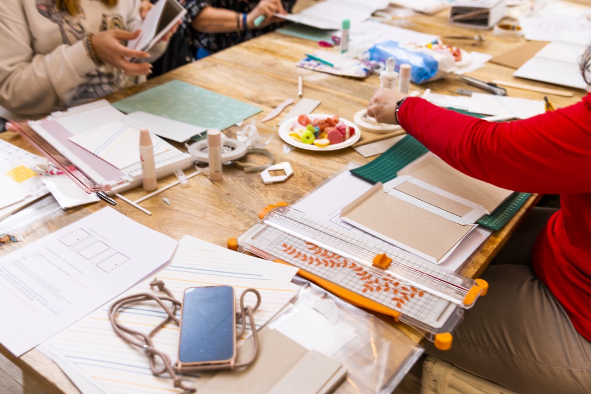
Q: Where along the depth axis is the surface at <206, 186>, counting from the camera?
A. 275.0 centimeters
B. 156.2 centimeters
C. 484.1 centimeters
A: B.
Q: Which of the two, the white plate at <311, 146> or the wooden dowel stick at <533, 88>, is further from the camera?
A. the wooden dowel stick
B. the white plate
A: A.
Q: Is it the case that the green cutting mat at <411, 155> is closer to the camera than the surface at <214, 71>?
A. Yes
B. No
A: A.
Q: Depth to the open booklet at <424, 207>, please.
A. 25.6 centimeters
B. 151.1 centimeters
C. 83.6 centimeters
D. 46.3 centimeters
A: B.
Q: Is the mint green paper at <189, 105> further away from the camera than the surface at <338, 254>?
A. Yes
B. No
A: A.
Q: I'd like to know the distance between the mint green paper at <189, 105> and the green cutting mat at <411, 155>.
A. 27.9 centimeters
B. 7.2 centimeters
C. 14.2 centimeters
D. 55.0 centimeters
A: D.
